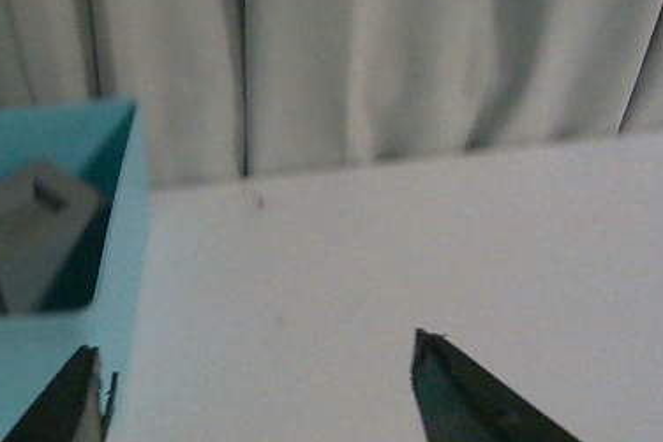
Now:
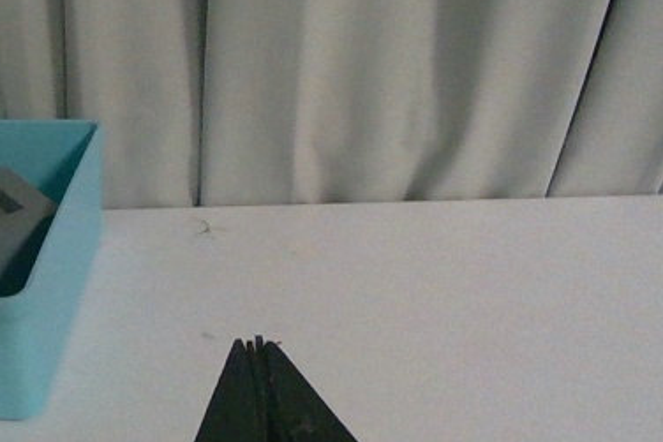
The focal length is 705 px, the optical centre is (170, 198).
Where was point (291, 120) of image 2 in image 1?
[344, 78]
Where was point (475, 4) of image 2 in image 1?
out of view
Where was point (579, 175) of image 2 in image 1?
[655, 106]
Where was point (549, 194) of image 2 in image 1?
[623, 128]
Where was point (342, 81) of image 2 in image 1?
[396, 30]
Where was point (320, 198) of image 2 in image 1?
[375, 155]
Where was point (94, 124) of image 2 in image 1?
[132, 103]
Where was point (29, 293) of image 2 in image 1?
[98, 301]
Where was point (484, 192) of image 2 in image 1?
[553, 133]
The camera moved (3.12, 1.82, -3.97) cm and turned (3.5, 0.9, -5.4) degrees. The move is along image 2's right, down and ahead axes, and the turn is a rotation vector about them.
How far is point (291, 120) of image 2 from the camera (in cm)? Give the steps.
Same point in image 1: (344, 78)
Lens distortion: small
Corrected for the turn = (344, 78) rotated by (-3.5, -0.9, 5.4) degrees = (339, 138)
Parallax in x = 339 - 291 = 48 px
Pixels from centre = 339 - 170 = 169 px
Depth = (focal length * move right - pixels from centre * move ahead) / parallax = (705 * 3.12 - 169 * (-3.97)) / 48 = (2199.6 - (-670.93)) / 48 = 2870.53 / 48 = 59.8 cm
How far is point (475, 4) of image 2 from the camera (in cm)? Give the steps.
Same point in image 1: out of view, so can't triangulate
Depth by eye ~ 55.1 cm
